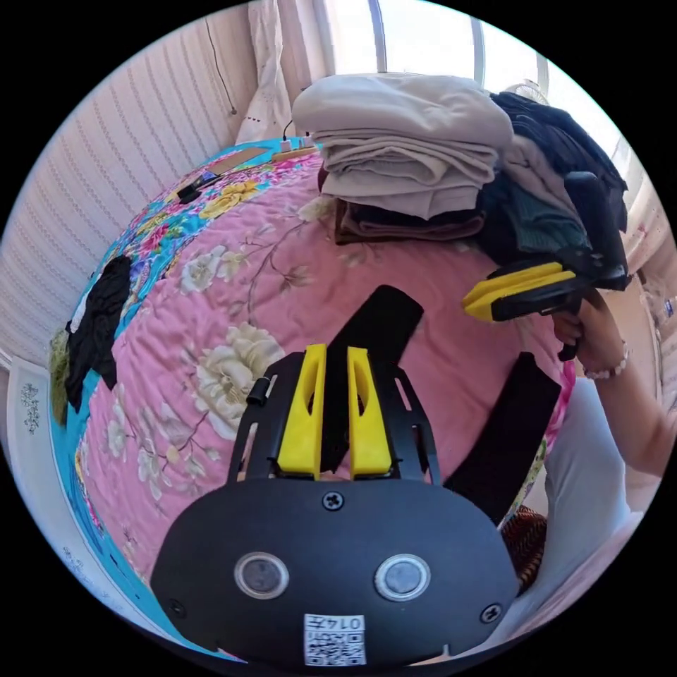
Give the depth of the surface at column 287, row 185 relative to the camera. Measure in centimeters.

around 46 centimeters

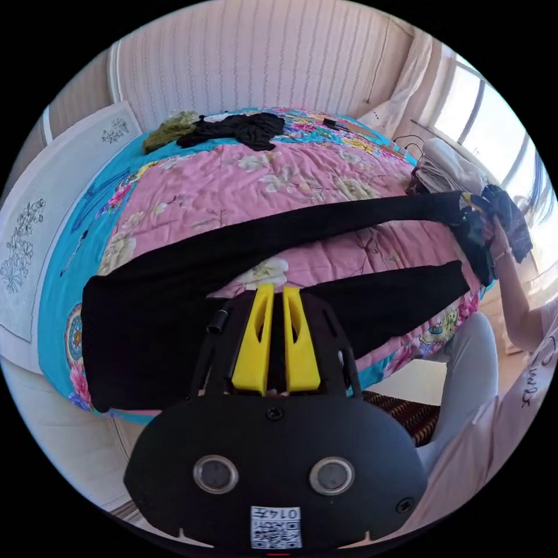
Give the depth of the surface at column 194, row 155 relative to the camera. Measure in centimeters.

around 50 centimeters

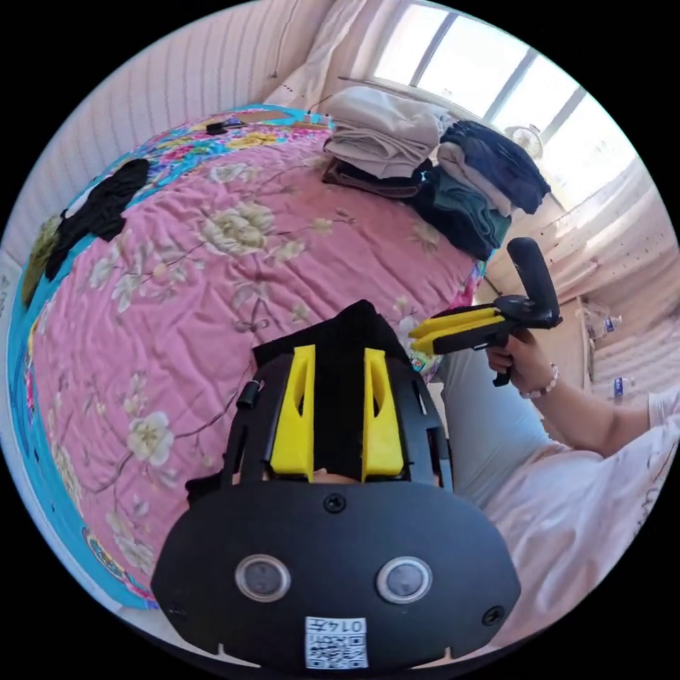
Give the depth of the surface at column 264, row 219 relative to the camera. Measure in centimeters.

around 37 centimeters

